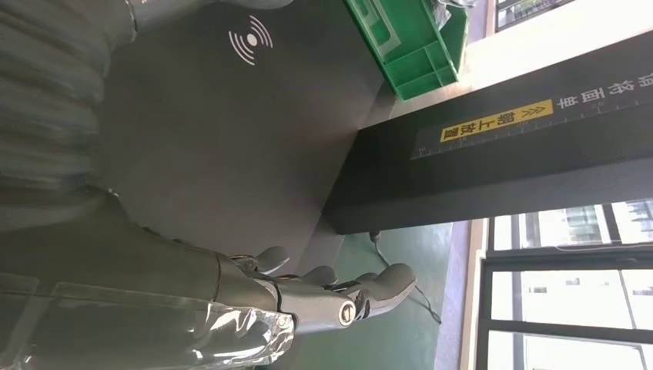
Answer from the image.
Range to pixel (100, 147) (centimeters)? 20 centimeters.
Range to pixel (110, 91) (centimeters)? 21 centimeters.
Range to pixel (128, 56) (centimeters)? 22 centimeters.
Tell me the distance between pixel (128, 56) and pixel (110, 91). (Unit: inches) 1 inch.
